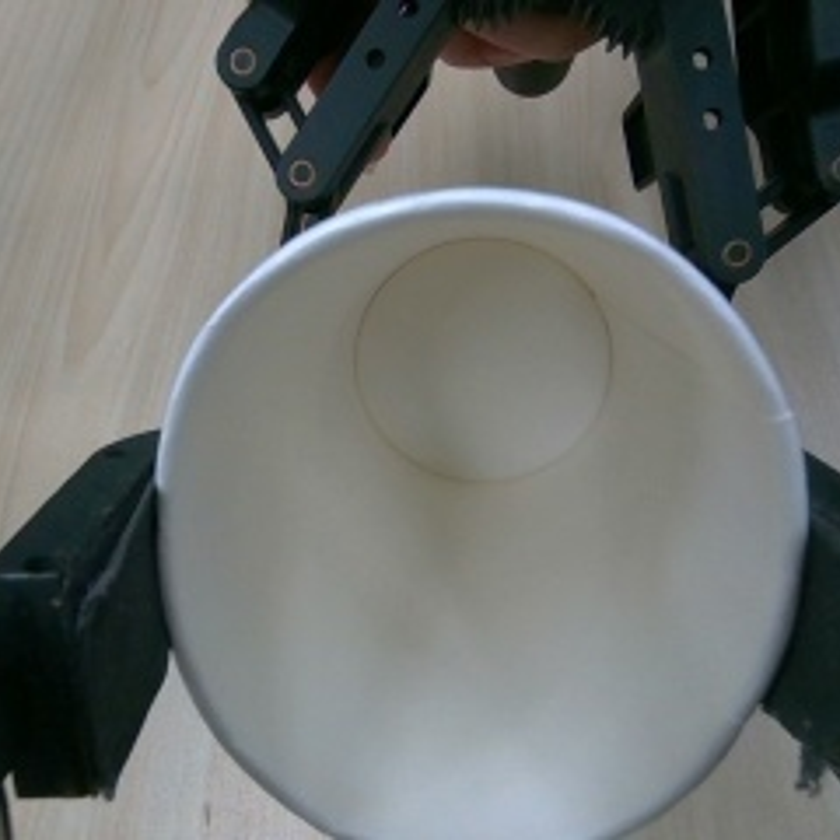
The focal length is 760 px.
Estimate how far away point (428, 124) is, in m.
0.290
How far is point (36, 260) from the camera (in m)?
0.284
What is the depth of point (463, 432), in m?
0.151
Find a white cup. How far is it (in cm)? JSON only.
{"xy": [484, 474], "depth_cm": 15.3}
